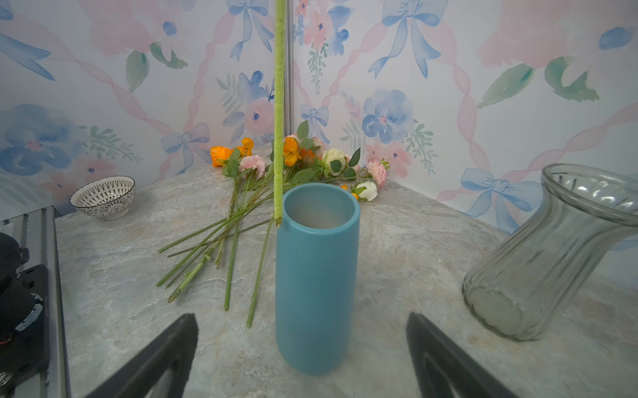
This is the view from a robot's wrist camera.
Robot self-check: advance 4.1 centimeters in gripper direction; still short of the vase? Yes or no?
Answer: Yes
Estimate how far the vase sits to the left or right of the gripper tips.
Answer: Right by 1.5 centimeters
